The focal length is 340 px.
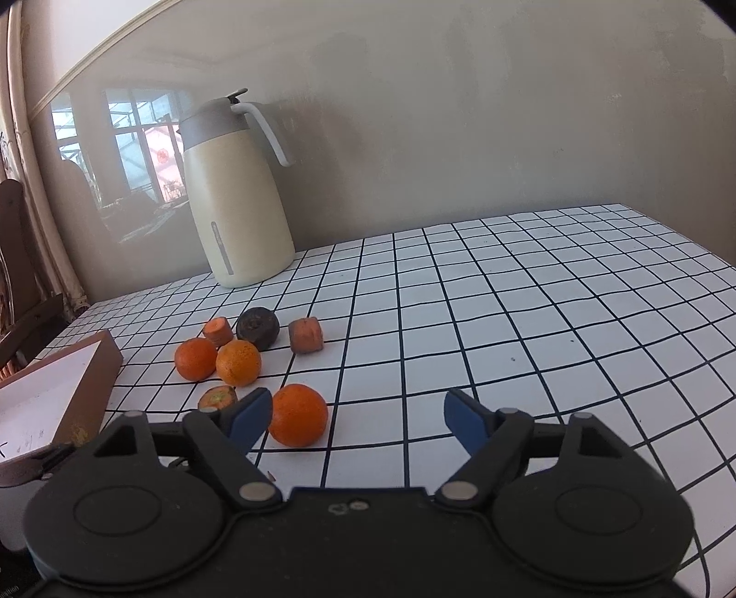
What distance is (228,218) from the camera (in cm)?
41.9

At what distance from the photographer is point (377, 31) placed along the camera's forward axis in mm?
396

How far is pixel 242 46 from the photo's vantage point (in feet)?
1.354

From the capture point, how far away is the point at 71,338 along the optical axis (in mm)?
480

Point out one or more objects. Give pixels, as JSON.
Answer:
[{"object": "wooden chair", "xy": [19, 285]}]

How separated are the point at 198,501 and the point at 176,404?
255 millimetres

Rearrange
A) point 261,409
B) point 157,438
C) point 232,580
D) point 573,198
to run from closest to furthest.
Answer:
1. point 232,580
2. point 157,438
3. point 261,409
4. point 573,198

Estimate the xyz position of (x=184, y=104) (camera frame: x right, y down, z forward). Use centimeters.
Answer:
(-31.0, -36.7, 46.3)

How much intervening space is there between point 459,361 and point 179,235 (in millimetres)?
574

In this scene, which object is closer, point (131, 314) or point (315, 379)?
point (315, 379)

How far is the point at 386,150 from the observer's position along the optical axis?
1.618 feet

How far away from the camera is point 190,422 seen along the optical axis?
0.081 meters

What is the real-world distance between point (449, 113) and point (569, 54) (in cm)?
26.1

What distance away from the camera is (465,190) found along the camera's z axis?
1.679 ft

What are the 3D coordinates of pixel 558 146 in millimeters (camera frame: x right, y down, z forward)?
(331, -277, 455)

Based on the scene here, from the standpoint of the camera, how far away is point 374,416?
21.3 centimetres

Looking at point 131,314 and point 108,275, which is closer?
point 131,314

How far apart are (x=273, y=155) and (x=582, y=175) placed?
0.526 m
